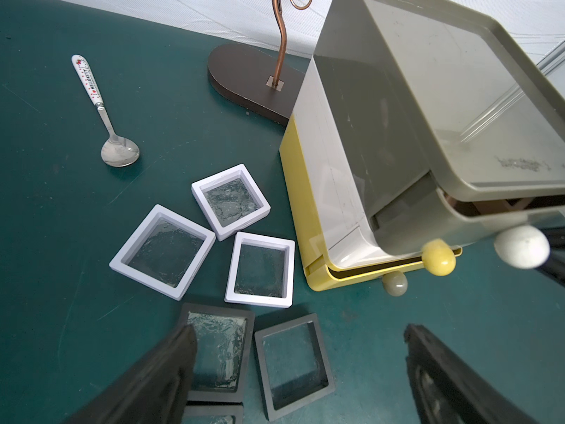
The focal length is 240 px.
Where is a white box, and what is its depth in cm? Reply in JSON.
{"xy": [161, 217], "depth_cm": 25.3}
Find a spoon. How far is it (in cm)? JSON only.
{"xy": [119, 149], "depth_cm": 26.6}
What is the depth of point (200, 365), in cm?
21.7
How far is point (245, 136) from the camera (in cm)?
34.6
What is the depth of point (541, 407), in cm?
31.3
